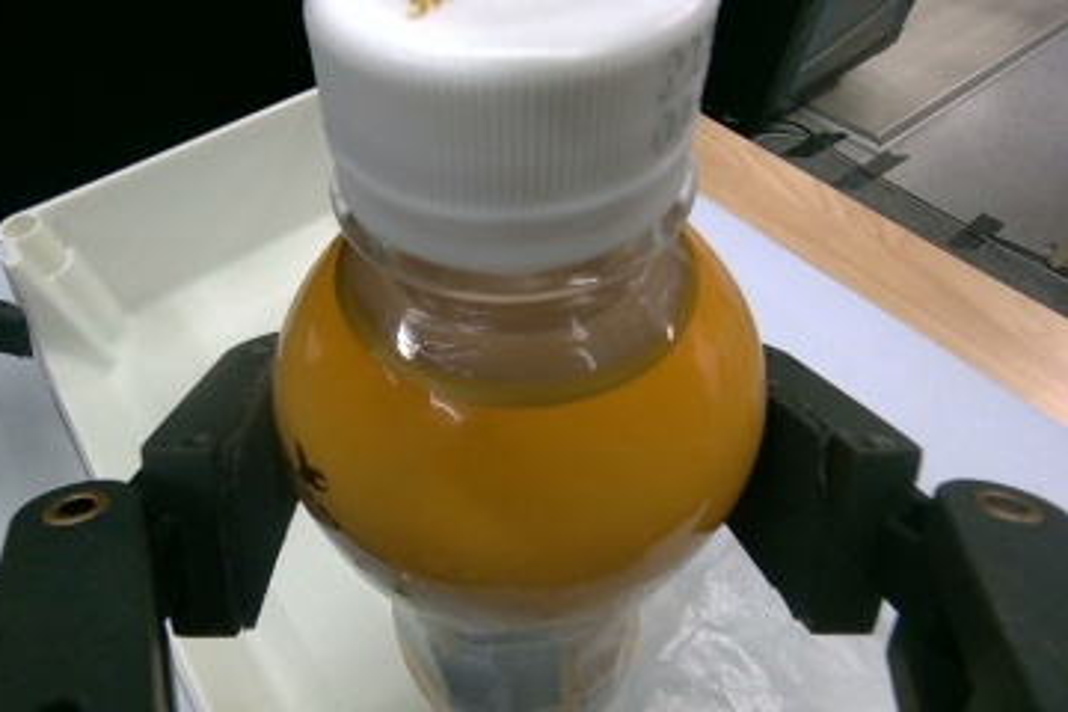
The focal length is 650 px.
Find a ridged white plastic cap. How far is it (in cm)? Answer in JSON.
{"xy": [511, 105], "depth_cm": 4.6}
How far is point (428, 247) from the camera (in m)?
0.056
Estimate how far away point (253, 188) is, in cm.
36.5
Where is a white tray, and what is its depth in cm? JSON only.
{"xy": [158, 262], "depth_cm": 35.4}
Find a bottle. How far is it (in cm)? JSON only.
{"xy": [520, 396], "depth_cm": 6.5}
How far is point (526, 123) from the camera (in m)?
0.047
